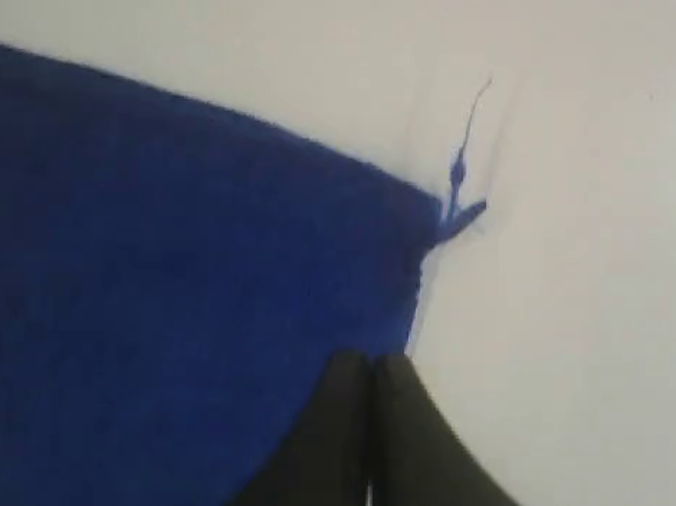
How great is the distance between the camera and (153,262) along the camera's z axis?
0.233 metres

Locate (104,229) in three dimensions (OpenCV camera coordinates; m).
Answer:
(-0.076, -0.008, 0.234)

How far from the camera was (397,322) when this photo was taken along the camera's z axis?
0.230m

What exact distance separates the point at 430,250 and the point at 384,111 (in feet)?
0.164

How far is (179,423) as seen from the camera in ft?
0.748

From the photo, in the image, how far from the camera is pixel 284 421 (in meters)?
0.226

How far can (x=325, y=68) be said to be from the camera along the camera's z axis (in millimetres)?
240

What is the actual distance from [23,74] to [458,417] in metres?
0.182

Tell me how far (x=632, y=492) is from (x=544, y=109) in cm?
12.6

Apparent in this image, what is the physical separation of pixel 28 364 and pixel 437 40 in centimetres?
17.0

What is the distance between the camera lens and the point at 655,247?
0.231 m

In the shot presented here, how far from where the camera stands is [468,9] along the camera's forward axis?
24.0 cm

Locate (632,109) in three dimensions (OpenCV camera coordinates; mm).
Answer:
(99, -48, 235)

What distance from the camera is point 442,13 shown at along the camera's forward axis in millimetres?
240

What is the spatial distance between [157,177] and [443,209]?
0.095m

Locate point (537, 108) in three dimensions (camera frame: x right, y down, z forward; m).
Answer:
(0.068, -0.049, 0.236)

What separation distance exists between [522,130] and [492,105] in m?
0.013

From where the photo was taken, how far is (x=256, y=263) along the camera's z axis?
0.231 metres
